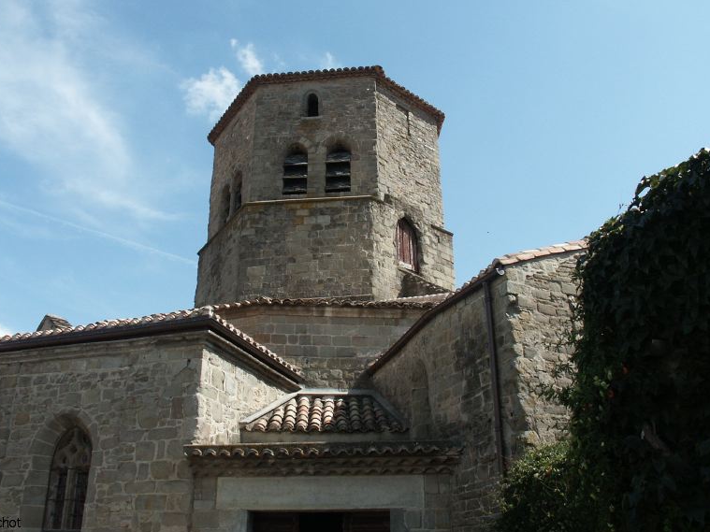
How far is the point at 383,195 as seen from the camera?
51.9 feet

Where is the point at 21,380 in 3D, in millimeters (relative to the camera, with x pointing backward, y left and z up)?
(-9276, 4925, -1682)

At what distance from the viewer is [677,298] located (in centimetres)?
582

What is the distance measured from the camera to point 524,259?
8654 millimetres

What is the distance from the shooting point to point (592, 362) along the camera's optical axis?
6237mm

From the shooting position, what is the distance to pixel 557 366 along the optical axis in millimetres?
7953

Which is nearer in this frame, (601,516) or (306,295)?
(601,516)

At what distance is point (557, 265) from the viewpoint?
29.5 ft

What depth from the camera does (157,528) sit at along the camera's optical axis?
795 cm

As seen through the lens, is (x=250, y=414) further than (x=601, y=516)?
Yes

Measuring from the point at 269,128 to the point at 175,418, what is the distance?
10.0 metres

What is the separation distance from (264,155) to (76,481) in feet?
32.0

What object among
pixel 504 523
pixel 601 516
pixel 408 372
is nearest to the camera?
pixel 601 516

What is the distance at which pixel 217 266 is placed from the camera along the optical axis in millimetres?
16154

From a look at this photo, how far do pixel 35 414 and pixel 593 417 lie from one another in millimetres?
7402

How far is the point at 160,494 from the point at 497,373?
455 cm

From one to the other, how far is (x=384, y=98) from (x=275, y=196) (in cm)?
415

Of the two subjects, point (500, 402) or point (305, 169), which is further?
point (305, 169)

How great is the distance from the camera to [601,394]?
6.10 m

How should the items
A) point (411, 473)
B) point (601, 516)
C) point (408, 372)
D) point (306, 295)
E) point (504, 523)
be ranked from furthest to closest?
point (306, 295), point (408, 372), point (411, 473), point (504, 523), point (601, 516)

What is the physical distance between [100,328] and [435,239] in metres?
9.37

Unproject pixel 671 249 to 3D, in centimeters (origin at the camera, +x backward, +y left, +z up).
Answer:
(-595, -289, 15)

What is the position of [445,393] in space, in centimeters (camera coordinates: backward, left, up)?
(-927, -130, -183)
